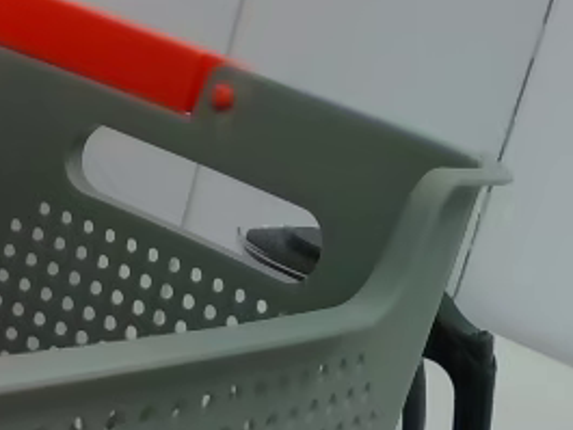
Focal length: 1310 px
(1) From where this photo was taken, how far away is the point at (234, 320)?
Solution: 45.4 centimeters
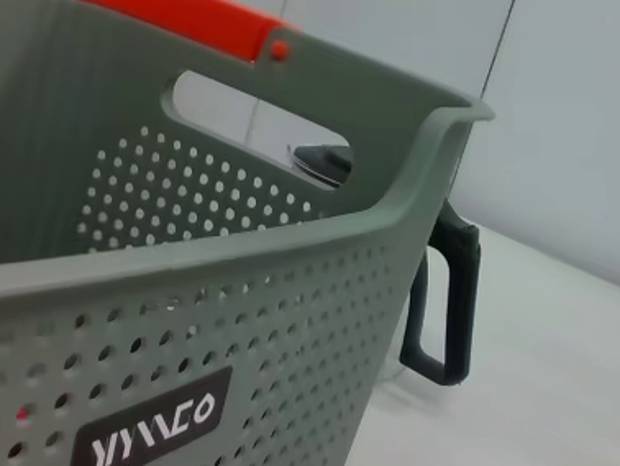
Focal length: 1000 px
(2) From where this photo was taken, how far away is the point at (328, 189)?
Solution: 44.6 centimeters
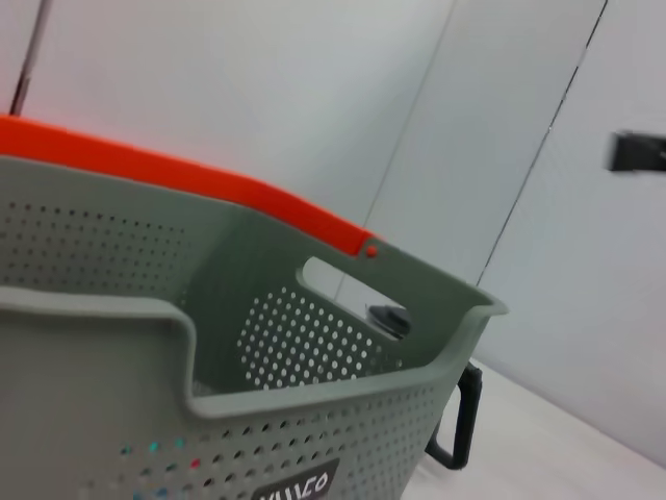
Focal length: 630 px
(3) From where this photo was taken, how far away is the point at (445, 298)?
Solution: 43.3 centimeters
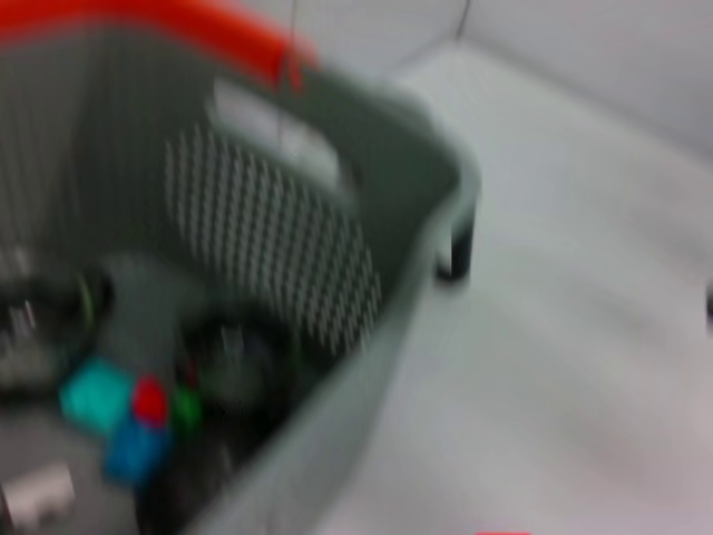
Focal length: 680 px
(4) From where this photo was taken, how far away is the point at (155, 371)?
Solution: 43.6 centimeters
